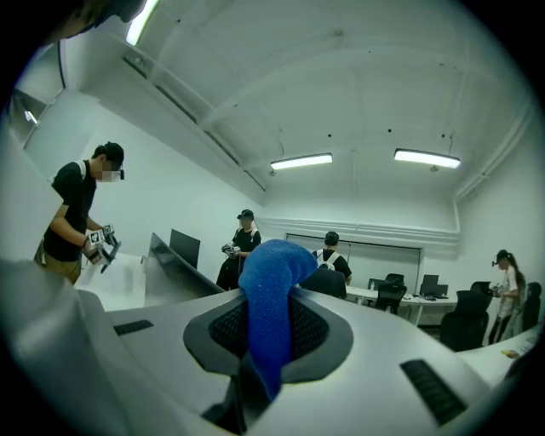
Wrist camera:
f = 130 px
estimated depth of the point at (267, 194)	4.32 m
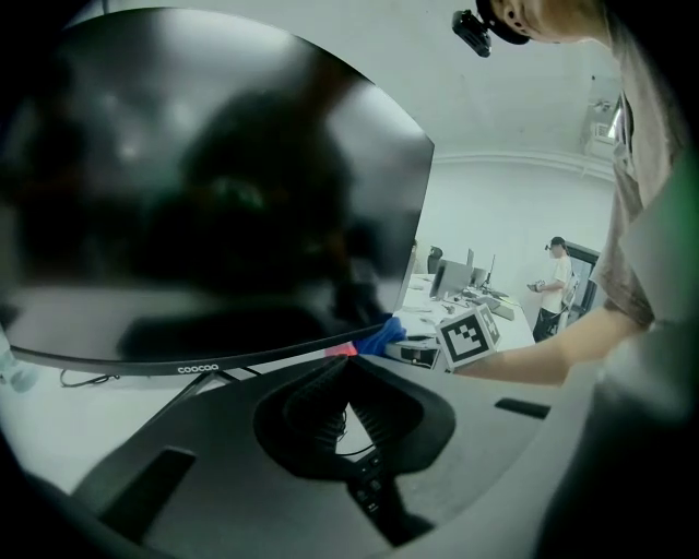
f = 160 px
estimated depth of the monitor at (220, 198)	0.10 m
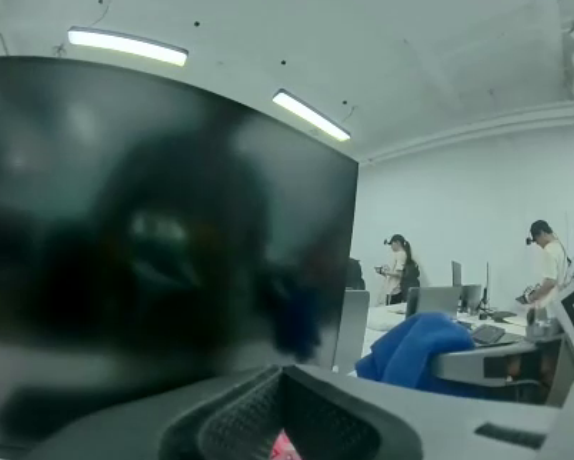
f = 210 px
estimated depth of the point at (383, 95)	2.75 m
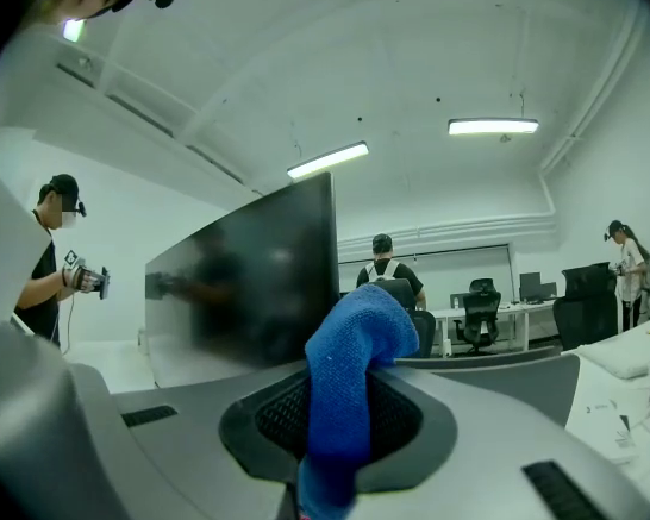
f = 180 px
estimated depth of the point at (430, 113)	1.87 m
